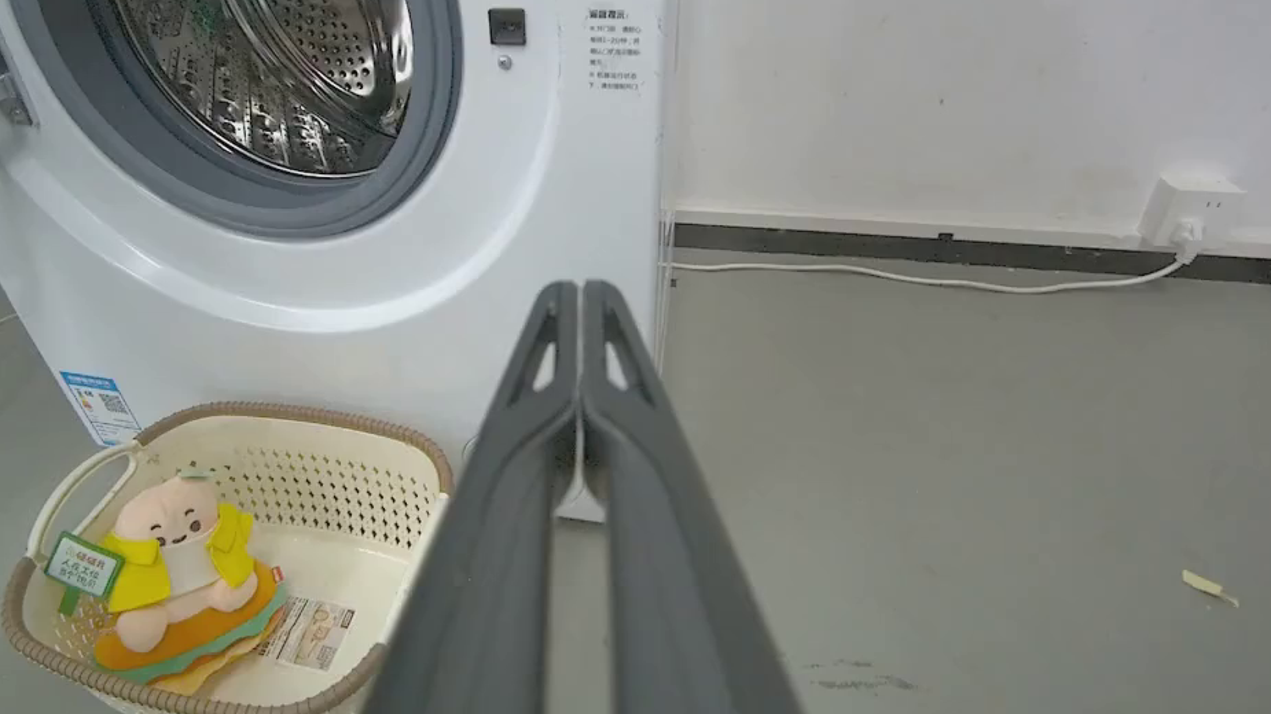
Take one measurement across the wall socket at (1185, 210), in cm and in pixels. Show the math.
True size ≈ 11.0 cm
Opposite edges: (1147, 208), (1239, 215)
Size in pixels = sqrt((1239 - 1147)^2 + (215 - 208)^2) = 92 px
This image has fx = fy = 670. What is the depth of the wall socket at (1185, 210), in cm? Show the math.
Distance = focal length * true size / size in pixels = 670 * 11.0 / 92 = 80.1 cm
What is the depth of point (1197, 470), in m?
0.667
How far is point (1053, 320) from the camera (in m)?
0.873
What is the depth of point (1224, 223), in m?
0.849
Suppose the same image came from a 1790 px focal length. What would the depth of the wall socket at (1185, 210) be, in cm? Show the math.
Distance = focal length * true size / size in pixels = 1790 * 11.0 / 92 = 214.0 cm
